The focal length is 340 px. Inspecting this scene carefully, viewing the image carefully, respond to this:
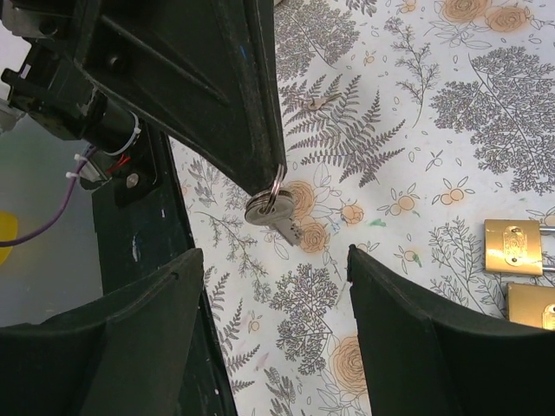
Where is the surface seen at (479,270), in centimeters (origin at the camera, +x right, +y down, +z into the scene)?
(13.9, 4.1, 23.3)

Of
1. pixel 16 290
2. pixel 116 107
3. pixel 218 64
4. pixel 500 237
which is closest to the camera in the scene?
pixel 218 64

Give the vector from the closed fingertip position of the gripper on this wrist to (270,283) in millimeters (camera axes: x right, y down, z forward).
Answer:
(-5, 44, 148)

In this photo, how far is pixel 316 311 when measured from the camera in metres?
0.272

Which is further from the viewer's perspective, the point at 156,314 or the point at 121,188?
the point at 121,188

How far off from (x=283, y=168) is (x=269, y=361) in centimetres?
19.9

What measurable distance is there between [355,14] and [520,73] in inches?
6.99

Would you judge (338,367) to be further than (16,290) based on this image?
No

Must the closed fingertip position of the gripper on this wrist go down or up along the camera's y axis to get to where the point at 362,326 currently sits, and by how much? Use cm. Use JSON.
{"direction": "down", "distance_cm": 2.2}

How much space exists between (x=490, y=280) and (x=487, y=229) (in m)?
0.035

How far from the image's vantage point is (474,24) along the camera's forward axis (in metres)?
0.297

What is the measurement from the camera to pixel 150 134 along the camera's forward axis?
0.437 m

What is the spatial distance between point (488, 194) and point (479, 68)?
114 mm

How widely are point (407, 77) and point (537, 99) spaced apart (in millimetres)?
102

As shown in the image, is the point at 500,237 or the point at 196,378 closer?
the point at 500,237

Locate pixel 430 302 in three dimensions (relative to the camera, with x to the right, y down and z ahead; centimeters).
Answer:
(3.9, 2.3, 8.7)

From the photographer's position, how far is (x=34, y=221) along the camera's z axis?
0.501 meters

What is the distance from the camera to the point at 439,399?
0.219ft

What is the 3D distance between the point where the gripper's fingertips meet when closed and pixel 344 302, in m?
0.138

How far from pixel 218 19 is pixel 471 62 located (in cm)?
26.5

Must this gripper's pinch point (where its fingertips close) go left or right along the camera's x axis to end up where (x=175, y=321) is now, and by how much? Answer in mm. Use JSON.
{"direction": "left", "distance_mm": 31}

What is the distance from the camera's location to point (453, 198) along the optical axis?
256 mm

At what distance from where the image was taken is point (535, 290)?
0.205 m

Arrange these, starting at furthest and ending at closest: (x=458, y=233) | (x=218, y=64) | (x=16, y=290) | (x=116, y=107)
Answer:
(x=16, y=290)
(x=116, y=107)
(x=458, y=233)
(x=218, y=64)

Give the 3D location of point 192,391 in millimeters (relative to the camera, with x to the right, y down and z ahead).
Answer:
(-76, 158, 298)

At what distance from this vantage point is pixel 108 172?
0.450 metres

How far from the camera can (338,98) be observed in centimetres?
33.4
